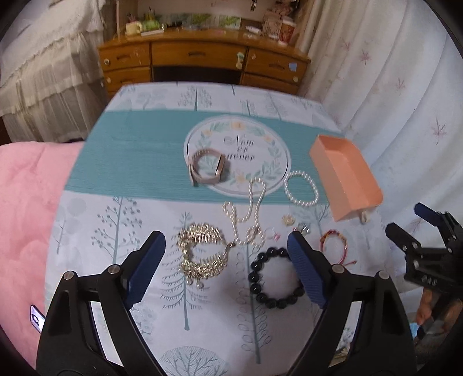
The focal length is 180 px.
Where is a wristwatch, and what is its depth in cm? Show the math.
Location: (195, 178)
Opposite edges: (188, 167), (224, 165)
Apparent size = sqrt((224 - 188)^2 + (167 - 165)^2) = 36 px
Physical size ≈ 6.2 cm
Depth = focal length * physical size / apparent size = 180 * 6.2 / 36 = 31.0 cm
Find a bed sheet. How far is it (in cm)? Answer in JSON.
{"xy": [129, 187], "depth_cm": 26.3}
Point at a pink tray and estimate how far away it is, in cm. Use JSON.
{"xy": [352, 189], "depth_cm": 33.3}
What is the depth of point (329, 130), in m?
0.452
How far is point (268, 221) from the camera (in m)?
0.269
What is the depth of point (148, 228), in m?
0.233
